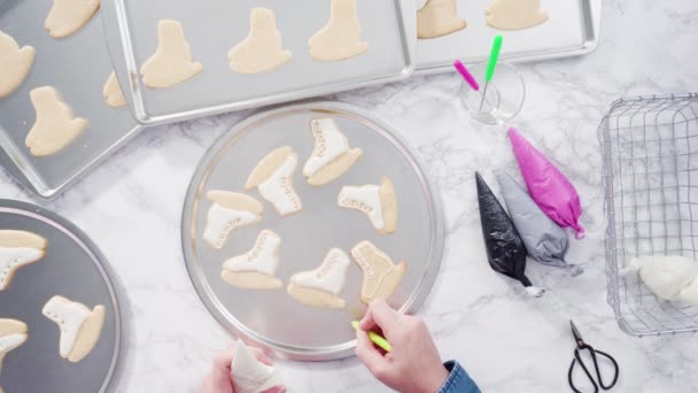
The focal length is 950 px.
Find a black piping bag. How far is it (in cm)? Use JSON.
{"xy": [502, 239], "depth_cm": 130.5}
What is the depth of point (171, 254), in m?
1.333
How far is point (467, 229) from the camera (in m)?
1.336
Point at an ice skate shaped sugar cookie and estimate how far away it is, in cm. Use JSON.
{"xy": [277, 180], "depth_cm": 130.8}
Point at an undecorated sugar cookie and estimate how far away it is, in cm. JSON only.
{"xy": [52, 123], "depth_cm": 129.1}
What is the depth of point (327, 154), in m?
1.309
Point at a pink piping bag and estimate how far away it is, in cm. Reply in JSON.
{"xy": [548, 185], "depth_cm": 130.2}
